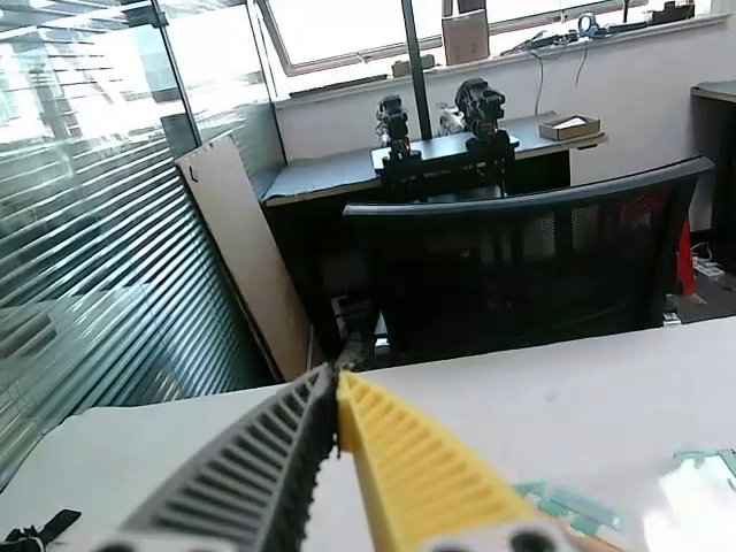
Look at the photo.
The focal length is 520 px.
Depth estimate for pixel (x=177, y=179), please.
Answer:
roughly 1.159 m
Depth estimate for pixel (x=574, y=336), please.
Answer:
roughly 0.820 m
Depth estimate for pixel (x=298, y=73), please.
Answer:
roughly 2.277 m
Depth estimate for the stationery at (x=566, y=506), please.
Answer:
roughly 0.432 m
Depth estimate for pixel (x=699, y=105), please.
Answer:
roughly 2.143 m
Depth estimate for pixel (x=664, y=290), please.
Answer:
roughly 0.791 m
